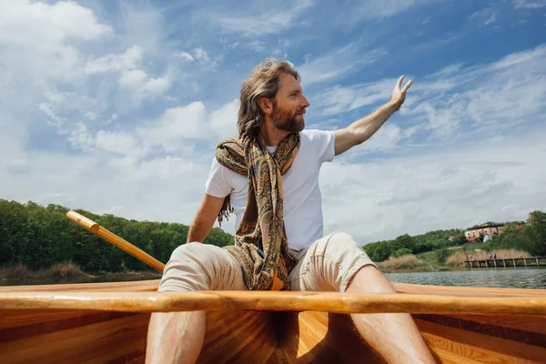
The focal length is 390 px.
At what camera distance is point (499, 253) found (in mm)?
40125

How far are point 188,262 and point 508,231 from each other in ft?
208

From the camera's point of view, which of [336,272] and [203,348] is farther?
[203,348]

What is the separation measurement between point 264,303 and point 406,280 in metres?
21.9

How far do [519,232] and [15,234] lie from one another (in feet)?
184

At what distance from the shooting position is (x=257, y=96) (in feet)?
6.34

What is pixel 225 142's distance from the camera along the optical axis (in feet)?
6.24

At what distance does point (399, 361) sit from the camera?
0.94m

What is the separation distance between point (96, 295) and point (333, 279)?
2.45 ft

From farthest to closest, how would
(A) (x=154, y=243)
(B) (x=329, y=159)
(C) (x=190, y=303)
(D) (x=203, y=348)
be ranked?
1. (A) (x=154, y=243)
2. (B) (x=329, y=159)
3. (D) (x=203, y=348)
4. (C) (x=190, y=303)

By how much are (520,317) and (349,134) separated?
1.23 m

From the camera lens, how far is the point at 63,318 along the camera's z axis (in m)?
1.23

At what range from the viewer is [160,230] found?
5047 centimetres

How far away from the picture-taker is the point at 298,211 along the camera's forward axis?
1.79 m

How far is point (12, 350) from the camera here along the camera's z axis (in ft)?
3.62

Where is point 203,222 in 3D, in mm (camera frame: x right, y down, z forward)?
(-363, 211, 2057)

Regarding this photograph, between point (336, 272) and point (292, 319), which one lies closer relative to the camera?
point (336, 272)

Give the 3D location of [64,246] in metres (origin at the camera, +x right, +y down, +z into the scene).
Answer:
(-20.15, 6.19, 38.09)

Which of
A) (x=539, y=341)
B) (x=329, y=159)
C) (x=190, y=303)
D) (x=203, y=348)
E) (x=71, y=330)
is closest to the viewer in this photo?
(x=190, y=303)

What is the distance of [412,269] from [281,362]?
1837 inches

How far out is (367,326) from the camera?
3.45 feet

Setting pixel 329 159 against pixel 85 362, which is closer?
pixel 85 362

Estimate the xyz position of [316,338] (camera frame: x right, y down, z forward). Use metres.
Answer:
(0.22, 0.81, 2.03)
